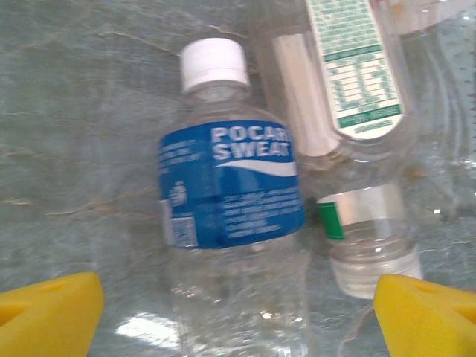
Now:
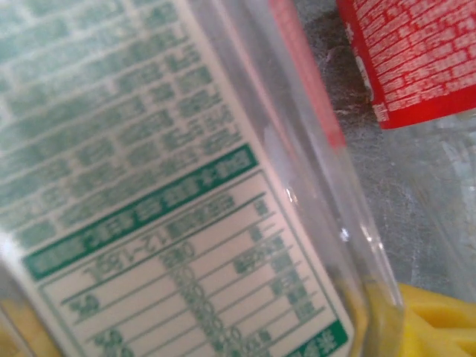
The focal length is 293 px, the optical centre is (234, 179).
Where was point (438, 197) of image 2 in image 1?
[440, 74]
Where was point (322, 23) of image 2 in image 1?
out of view
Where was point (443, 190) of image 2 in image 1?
[443, 70]
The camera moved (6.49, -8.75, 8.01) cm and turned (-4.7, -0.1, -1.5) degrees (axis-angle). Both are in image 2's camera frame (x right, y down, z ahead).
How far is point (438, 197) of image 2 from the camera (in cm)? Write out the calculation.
In image 1: (440, 74)
Lens distortion: small
Without the rotation = (440, 74) rotated by (4.7, 0.1, 1.5) degrees = (451, 52)
Parallax in y = 52 - 197 = -145 px
Pixels from centre = 52 - 179 = -127 px
Depth = (focal length × move down - pixels from centre × move ahead) / parallax = (293 × (-8.75) - (-127) × 8.01) / (-145) = (-2563.75 - (-1017.27)) / (-145) = -1546.48 / (-145) = 10.7 cm
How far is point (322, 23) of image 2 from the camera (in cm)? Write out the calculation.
In image 1: out of view, so can't triangulate
Estimated depth ≈ 9.8 cm
